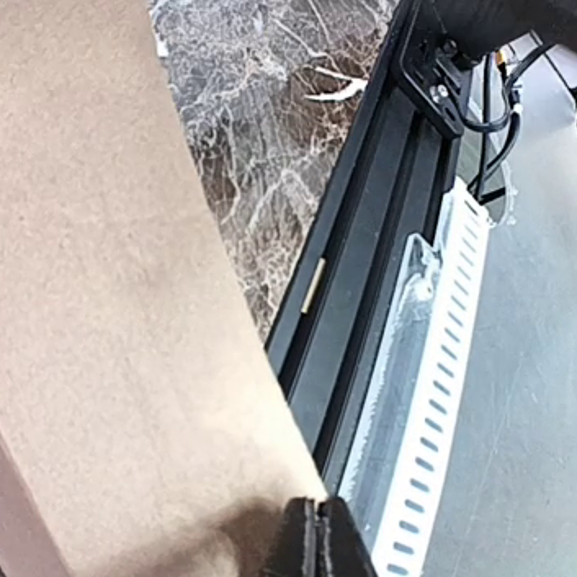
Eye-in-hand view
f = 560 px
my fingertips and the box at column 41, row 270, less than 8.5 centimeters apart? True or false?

True

